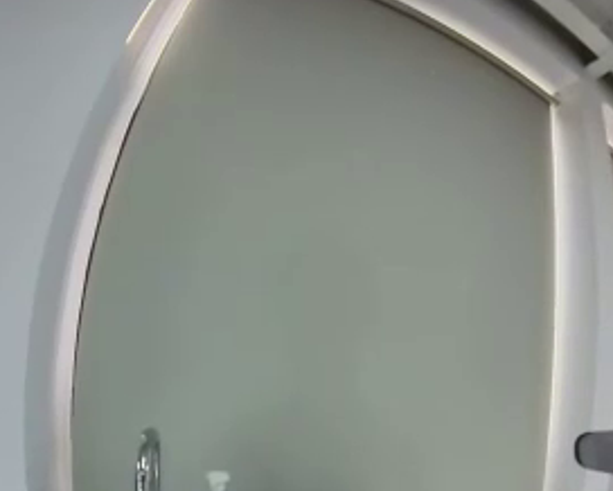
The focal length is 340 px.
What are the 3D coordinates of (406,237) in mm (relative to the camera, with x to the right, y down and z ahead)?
(289, -31, 991)

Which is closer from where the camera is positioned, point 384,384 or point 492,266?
point 384,384

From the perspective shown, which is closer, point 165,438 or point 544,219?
point 165,438

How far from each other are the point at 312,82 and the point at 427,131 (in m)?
0.402

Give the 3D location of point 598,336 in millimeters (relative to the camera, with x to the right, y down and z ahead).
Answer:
(1069, 270, 942)

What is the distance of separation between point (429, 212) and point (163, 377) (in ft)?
2.839

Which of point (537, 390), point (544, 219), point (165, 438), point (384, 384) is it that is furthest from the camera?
point (544, 219)

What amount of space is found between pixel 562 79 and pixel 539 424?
5.273ft

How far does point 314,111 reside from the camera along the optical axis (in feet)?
3.416

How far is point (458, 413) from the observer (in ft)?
2.827

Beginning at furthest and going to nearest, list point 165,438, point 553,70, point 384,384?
1. point 553,70
2. point 384,384
3. point 165,438

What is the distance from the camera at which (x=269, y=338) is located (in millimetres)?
804

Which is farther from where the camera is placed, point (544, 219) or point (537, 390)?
point (544, 219)

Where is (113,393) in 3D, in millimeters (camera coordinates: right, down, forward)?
(-440, 292, 687)

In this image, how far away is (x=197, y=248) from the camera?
0.834 meters

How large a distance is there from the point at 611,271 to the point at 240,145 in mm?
1433

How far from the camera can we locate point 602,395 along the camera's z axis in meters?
0.876

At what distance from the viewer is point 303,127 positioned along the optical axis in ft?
3.326

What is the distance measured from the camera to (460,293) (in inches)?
38.87

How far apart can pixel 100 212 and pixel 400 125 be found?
2.896 ft

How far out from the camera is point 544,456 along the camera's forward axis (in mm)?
893

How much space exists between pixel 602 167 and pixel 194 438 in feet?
6.116

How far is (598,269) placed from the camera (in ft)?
3.400
